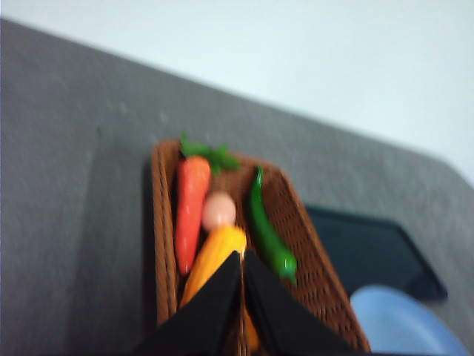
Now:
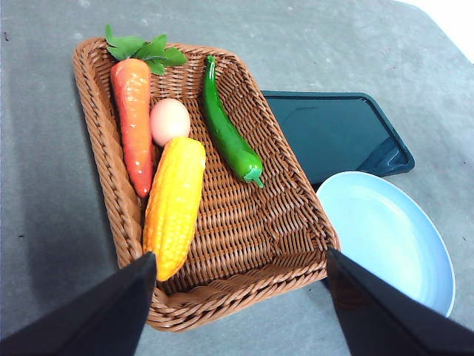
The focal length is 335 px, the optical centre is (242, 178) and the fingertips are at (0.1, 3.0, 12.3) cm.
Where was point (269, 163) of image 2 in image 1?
[303, 264]
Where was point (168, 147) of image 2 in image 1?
[214, 232]
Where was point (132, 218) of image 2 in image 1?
[174, 286]
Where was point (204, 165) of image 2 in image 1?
[243, 253]
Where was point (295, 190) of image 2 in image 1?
[328, 294]
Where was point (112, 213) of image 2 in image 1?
[160, 278]
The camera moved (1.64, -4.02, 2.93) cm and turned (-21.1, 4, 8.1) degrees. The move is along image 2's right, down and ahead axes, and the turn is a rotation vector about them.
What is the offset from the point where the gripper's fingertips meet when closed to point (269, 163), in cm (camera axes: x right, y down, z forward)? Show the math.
Match in image 1: (303, 264)
Lens distortion: small
With the camera's turn undone = (303, 264) rotated by (21.1, -4, -8.1) degrees = (280, 131)
Disparity in y = 131 − 163 = -32 px
Pixels from centre = 131 − 178 = -47 px
Depth = (focal length × move down − pixels from centre × move ahead) ÷ disparity = (335 × (-4.02) − (-47) × 2.93) ÷ (-32) = (-1346.7 − (-137.71)) ÷ (-32) = -1208.99 ÷ (-32) = 37.8 cm
Right of the camera = (x − centre x) × depth ÷ focal length = (269 − 242) × 37.8 ÷ 335 = 3.0 cm
Down from the camera = (y − centre y) × depth ÷ focal length = (163 − 178) × 37.8 ÷ 335 = -1.7 cm
From the fingertips = (right, down, depth) − fingertips = (3.0, -1.7, 37.8) − (0.1, 3.0, 12.3) = (2.9, -4.7, 25.5) cm
Between the fingers? no
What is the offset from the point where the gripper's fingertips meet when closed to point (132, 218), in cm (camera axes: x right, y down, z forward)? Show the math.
Match in image 1: (174, 286)
Lens distortion: small
With the camera's turn undone = (174, 286) rotated by (21.1, -4, -8.1) degrees = (160, 170)
Disparity in y = 170 − 218 = -48 px
Pixels from centre = 170 − 178 = -8 px
Depth = (focal length × move down − pixels from centre × move ahead) ÷ disparity = (335 × (-4.02) − (-8) × 2.93) ÷ (-48) = (-1346.7 − (-23.44)) ÷ (-48) = -1323.26 ÷ (-48) = 27.6 cm
Right of the camera = (x − centre x) × depth ÷ focal length = (132 − 242) × 27.6 ÷ 335 = -9.1 cm
Down from the camera = (y − centre y) × depth ÷ focal length = (218 − 178) × 27.6 ÷ 335 = 3.3 cm
From the fingertips = (right, down, depth) − fingertips = (-9.1, 3.3, 27.6) − (0.1, 3.0, 12.3) = (-9.2, 0.3, 15.3) cm
Between the fingers? no
